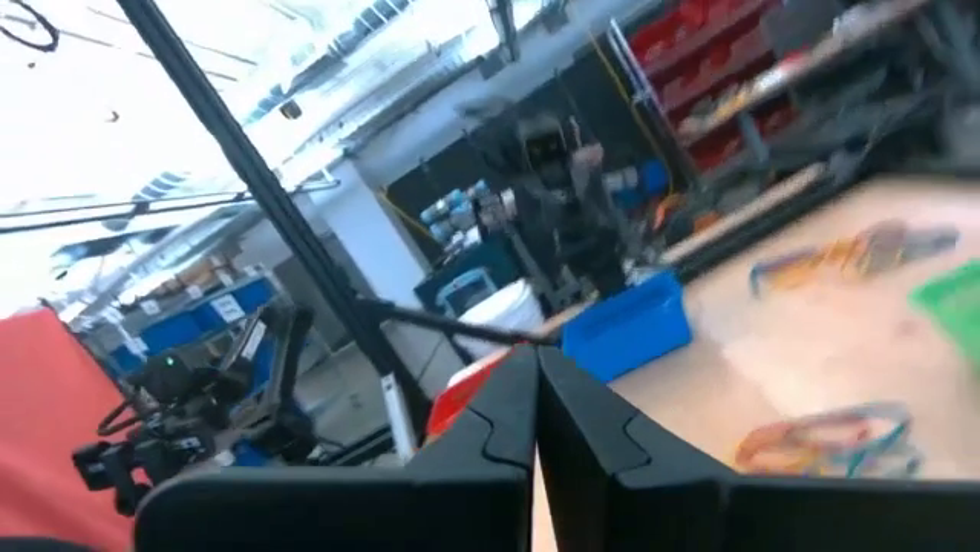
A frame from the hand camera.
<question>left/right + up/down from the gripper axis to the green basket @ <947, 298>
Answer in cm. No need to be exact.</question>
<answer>right 28 centimetres, down 7 centimetres</answer>
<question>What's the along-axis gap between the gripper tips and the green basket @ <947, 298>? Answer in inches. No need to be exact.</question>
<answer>8 inches</answer>
